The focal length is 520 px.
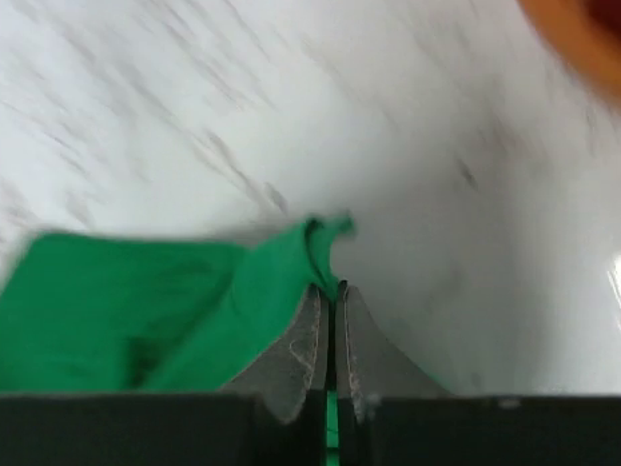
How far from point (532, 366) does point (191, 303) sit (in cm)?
23.8

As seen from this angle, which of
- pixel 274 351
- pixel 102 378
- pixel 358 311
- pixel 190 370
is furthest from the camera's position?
pixel 102 378

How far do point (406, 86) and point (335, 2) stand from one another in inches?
3.13

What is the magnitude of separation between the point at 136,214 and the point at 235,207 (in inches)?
3.85

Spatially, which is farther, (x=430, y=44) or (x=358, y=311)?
(x=430, y=44)

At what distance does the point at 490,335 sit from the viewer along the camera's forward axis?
30.9 centimetres

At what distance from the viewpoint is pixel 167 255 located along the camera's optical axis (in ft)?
1.339

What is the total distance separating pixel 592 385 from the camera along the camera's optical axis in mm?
284

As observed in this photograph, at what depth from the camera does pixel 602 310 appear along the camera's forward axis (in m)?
0.281

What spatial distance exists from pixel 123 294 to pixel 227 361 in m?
0.112

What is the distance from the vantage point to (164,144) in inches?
16.55

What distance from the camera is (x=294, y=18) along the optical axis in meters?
0.364

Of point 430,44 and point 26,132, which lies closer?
point 430,44

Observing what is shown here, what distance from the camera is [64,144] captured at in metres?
0.474

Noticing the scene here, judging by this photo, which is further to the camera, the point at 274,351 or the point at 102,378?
the point at 102,378

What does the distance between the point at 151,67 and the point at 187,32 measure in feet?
0.141

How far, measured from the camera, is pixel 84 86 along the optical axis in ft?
1.510

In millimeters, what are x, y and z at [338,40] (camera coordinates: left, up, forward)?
(-19, 130, 349)

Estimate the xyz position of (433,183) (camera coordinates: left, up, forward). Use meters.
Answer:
(-0.077, 0.031, 0.323)

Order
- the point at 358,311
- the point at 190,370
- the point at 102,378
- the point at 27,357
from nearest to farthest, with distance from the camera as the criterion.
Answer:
the point at 358,311 → the point at 190,370 → the point at 102,378 → the point at 27,357

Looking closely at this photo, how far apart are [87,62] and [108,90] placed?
37mm

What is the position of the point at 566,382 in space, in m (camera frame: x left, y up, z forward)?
(-0.147, -0.086, 0.291)

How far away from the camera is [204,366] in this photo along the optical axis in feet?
1.233
